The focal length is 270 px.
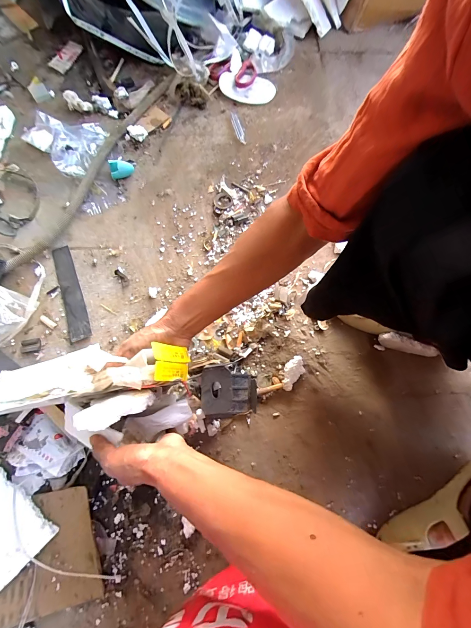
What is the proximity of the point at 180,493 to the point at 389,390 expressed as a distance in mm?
404

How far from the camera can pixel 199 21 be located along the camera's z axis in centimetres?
69.5

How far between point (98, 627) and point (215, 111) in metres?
0.988

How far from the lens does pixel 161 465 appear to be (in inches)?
11.09

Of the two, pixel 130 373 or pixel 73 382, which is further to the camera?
pixel 73 382

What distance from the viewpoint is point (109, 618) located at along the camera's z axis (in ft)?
1.266

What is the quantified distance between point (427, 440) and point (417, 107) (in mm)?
504

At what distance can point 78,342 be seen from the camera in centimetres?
49.0

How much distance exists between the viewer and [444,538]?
36.7 cm

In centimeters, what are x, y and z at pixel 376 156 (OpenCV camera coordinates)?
(10.5, -11.7, 20.2)

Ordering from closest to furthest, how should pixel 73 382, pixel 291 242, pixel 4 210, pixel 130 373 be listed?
1. pixel 130 373
2. pixel 291 242
3. pixel 73 382
4. pixel 4 210

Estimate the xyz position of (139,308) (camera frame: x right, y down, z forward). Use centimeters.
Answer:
(-18.3, -1.1, 51.6)

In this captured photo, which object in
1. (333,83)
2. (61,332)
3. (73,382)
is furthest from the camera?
(333,83)

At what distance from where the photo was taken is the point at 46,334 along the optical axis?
0.498 metres

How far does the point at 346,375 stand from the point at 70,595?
53.2 centimetres

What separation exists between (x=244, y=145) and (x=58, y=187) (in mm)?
423

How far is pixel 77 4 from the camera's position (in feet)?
1.989

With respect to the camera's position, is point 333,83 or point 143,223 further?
point 333,83

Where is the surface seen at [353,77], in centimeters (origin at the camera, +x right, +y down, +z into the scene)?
(29.7, -59.9, 68.9)

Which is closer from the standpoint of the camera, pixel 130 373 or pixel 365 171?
pixel 365 171

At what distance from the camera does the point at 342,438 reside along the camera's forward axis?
462mm

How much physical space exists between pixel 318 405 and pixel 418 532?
0.692 ft

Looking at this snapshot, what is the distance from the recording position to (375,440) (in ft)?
1.520
